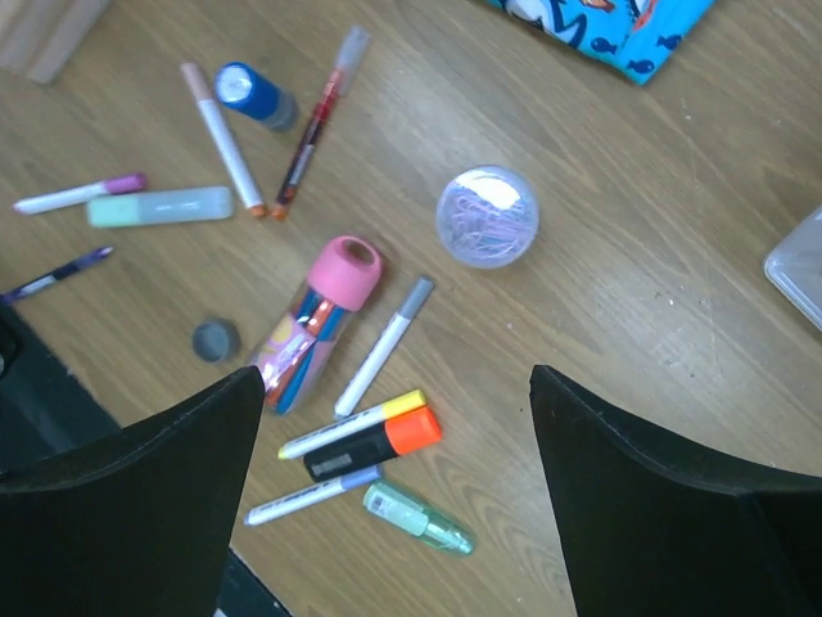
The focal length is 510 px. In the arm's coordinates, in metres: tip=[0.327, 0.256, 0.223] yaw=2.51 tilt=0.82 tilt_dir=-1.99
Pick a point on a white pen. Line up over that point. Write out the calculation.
White pen: at (401, 320)
Going straight down, the gripper lands at: (470, 318)
Offset right in the picture: about -0.047 m
Offset up in the picture: about -0.001 m
Picture right, in the arm's axes = (cos(yaw), sin(yaw)) = (cos(2.51), sin(2.51)) = (-0.807, 0.590)
Picture up, in the arm's axes = (-sin(yaw), cos(yaw)) = (-0.590, -0.807)
Move = offset right * picture right + offset up * picture up = -0.047 * (-0.807, 0.590) + (-0.001) * (-0.590, -0.807) = (0.039, -0.027) m
New position = tip + move = (0.327, 0.256) + (0.039, -0.027) = (0.366, 0.229) m
Distance to move = sqrt(0.039^2 + (-0.027)^2) = 0.047 m
Lined up before the move (within 0.02 m)? 0.047 >= 0.02, so no
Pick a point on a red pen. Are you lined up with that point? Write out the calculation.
Red pen: at (349, 57)
Going straight down, the gripper lands at: (470, 318)
Offset right in the picture: about -0.081 m
Offset up in the picture: about 0.179 m
Picture right, in the arm's axes = (cos(yaw), sin(yaw)) = (cos(2.51), sin(2.51)) = (-0.807, 0.590)
Picture up, in the arm's axes = (-sin(yaw), cos(yaw)) = (-0.590, -0.807)
Move = offset right * picture right + offset up * picture up = -0.081 * (-0.807, 0.590) + 0.179 * (-0.590, -0.807) = (-0.040, -0.192) m
New position = tip + move = (0.327, 0.256) + (-0.040, -0.192) = (0.287, 0.064) m
Distance to move = sqrt((-0.040)^2 + (-0.192)^2) = 0.196 m
Lined up (within 0.02 m)? 0.196 >= 0.02, so no
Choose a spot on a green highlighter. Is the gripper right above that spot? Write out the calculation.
Green highlighter: at (387, 500)
Going straight down, the gripper lands at: (470, 318)
Offset right in the picture: about -0.060 m
Offset up in the picture: about -0.132 m
Picture right, in the arm's axes = (cos(yaw), sin(yaw)) = (cos(2.51), sin(2.51)) = (-0.807, 0.590)
Picture up, in the arm's axes = (-sin(yaw), cos(yaw)) = (-0.590, -0.807)
Move = offset right * picture right + offset up * picture up = -0.060 * (-0.807, 0.590) + (-0.132) * (-0.590, -0.807) = (0.126, 0.071) m
New position = tip + move = (0.327, 0.256) + (0.126, 0.071) = (0.453, 0.327) m
Distance to move = sqrt(0.126^2 + 0.071^2) = 0.145 m
Lined up (within 0.02 m)? 0.145 >= 0.02, so no
